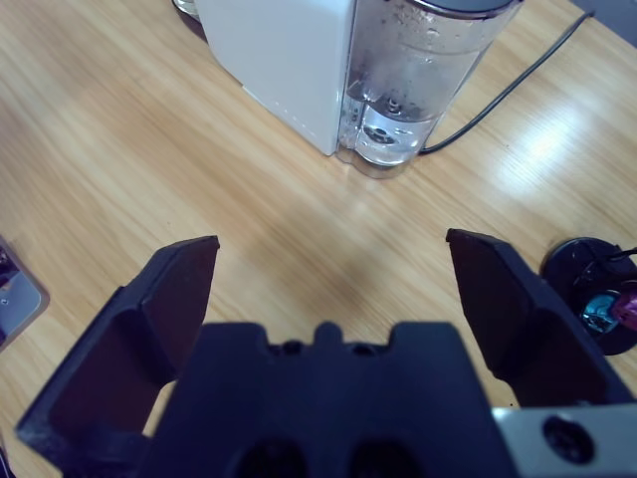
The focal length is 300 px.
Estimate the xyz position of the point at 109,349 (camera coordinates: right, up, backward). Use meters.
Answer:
(-0.048, -0.021, -0.065)

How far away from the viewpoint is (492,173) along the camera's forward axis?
0.31m

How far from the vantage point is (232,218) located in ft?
0.92

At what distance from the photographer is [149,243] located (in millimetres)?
269

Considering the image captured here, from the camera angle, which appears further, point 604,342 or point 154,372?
point 604,342

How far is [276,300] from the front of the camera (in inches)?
10.32

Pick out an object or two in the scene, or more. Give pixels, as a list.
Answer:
- clear water tank (422, 69)
- dark cable (517, 82)

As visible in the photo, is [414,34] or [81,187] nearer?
[414,34]

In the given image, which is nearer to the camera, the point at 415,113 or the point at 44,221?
the point at 415,113

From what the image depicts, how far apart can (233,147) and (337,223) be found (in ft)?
0.43

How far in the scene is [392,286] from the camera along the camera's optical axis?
0.27 meters

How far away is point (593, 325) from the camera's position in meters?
0.25

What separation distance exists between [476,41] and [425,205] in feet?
0.51

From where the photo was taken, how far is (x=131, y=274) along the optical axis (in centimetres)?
26.0

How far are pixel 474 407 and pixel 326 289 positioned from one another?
0.22 meters

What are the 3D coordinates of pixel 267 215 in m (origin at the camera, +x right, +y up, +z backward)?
(-0.057, 0.036, -0.283)

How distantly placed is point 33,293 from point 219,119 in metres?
0.23

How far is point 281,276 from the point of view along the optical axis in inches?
10.54
